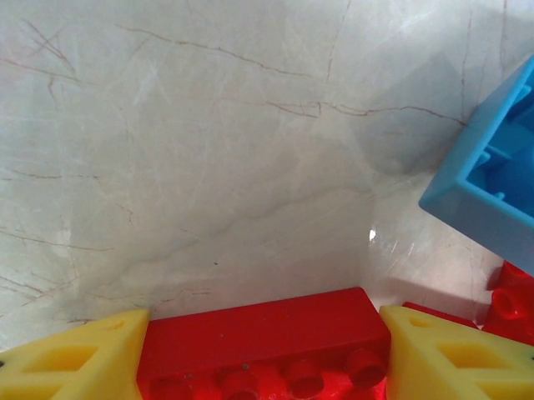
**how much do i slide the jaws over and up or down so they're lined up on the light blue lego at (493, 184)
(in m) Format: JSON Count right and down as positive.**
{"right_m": 0.044, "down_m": -0.047}

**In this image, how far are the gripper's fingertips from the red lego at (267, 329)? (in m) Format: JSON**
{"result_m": 0.008}

